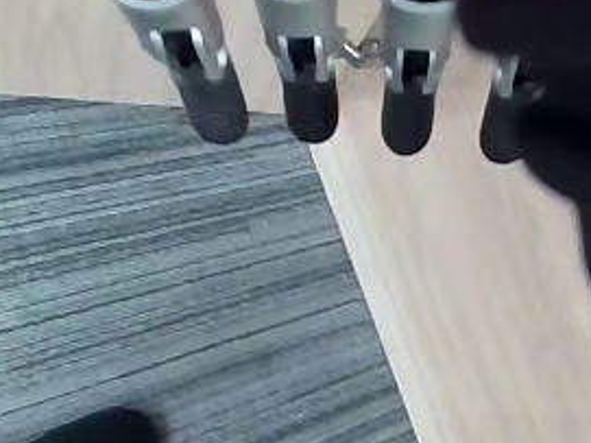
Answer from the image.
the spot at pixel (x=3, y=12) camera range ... 0.448 m
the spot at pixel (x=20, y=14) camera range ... 0.451 m
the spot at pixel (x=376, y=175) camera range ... 0.605 m
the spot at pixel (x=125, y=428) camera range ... 0.542 m
